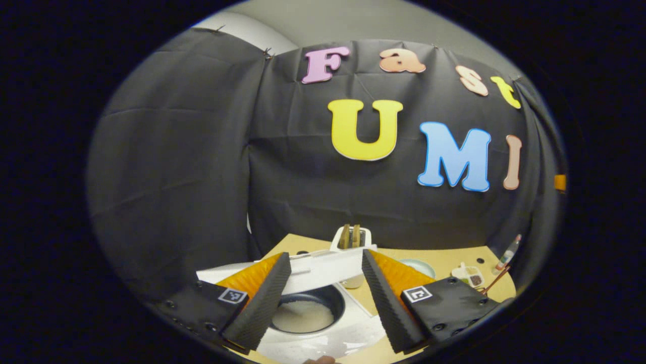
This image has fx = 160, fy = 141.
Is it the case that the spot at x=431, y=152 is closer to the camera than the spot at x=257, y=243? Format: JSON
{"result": true}
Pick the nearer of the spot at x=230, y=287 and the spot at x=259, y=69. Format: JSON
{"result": "spot at x=230, y=287"}
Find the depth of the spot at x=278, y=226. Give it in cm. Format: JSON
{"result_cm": 93.6}
